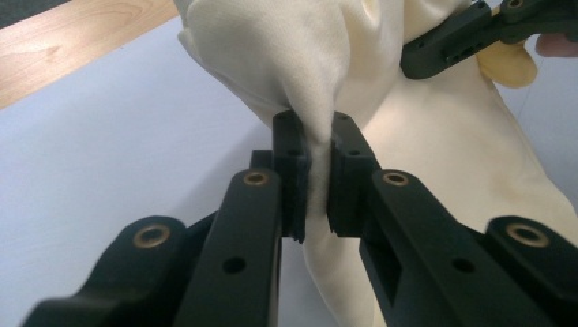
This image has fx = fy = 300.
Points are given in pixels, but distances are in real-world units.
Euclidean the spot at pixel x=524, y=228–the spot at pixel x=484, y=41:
10.2 cm
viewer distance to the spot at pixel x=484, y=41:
12.9 cm
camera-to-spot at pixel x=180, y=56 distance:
24.4 cm
